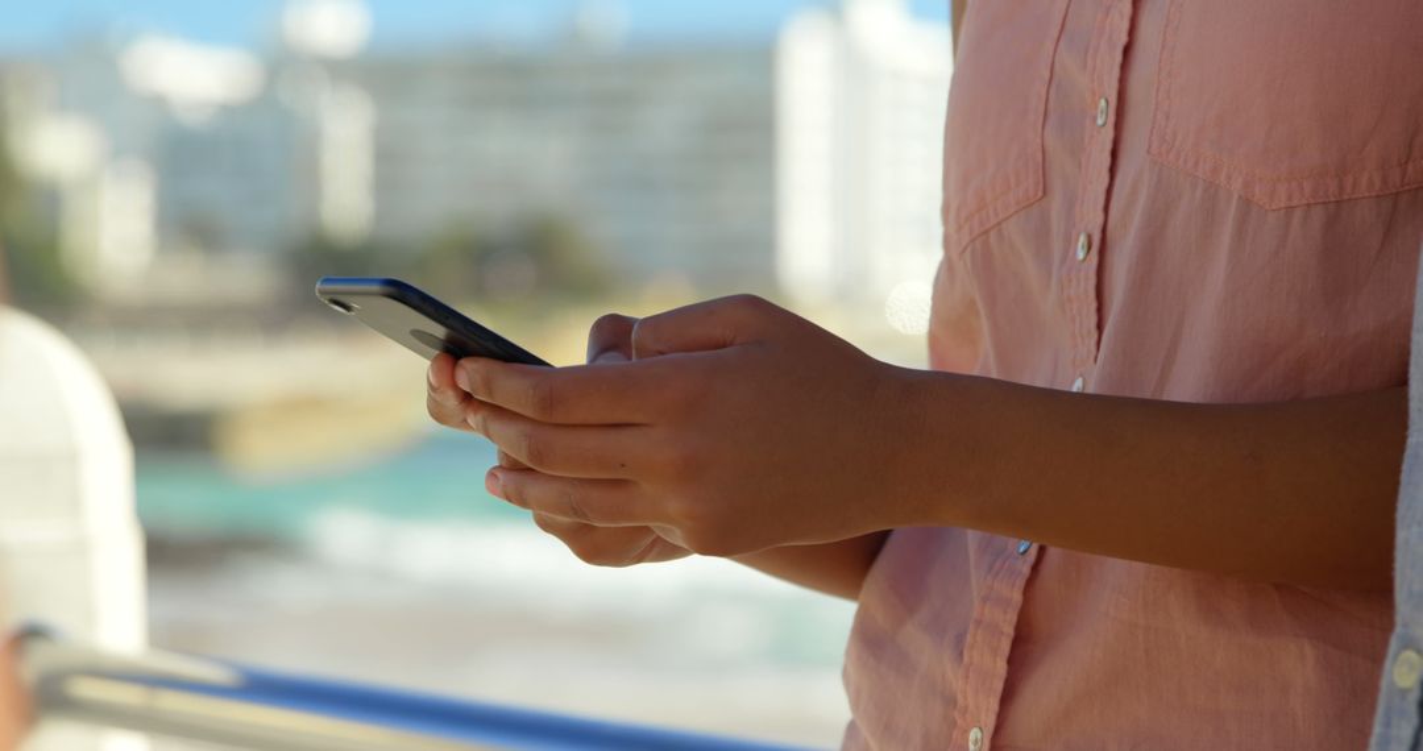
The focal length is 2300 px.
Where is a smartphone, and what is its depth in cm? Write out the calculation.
Location: (419, 319)
Edge pixels: (316, 285), (547, 364)
Size in pixels = √((547 − 316)² + (364 − 285)²) = 244 px
Physical size ≈ 8.5 cm
Depth = focal length × physical size ÷ size in pixels = 2300 × 8.5 ÷ 244 = 80.1 cm
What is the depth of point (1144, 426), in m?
0.770
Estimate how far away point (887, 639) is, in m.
0.978
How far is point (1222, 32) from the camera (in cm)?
84.7
